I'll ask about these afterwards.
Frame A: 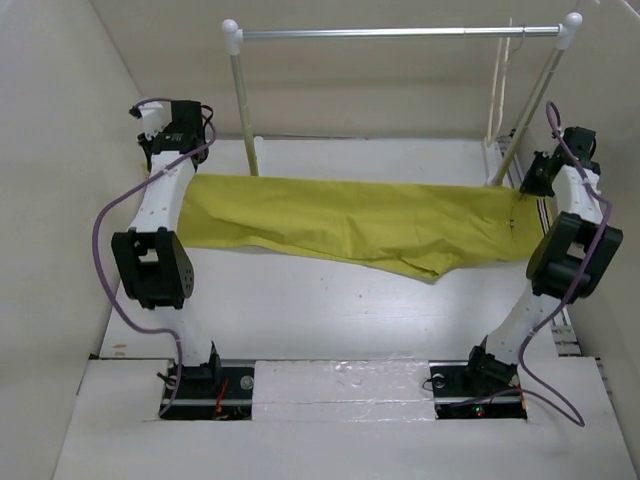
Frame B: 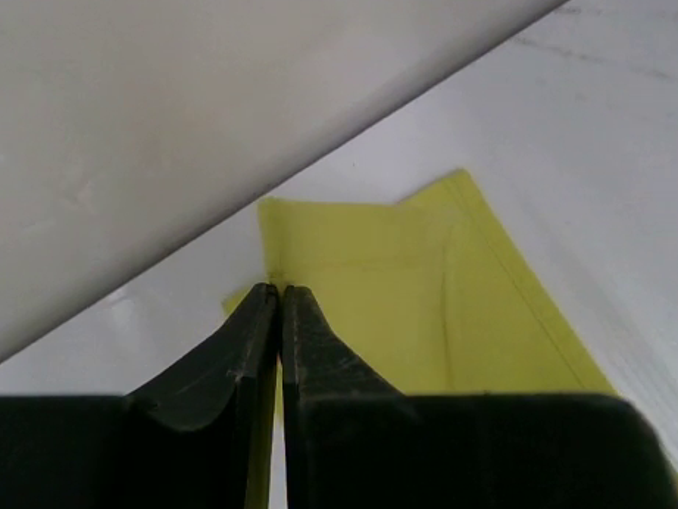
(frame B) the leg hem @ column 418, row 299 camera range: 36.0 cm
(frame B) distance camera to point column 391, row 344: 35.3 cm
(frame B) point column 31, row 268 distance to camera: 34.7 cm
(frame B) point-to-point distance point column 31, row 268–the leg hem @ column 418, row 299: 24.2 cm
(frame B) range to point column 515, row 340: 35.3 cm
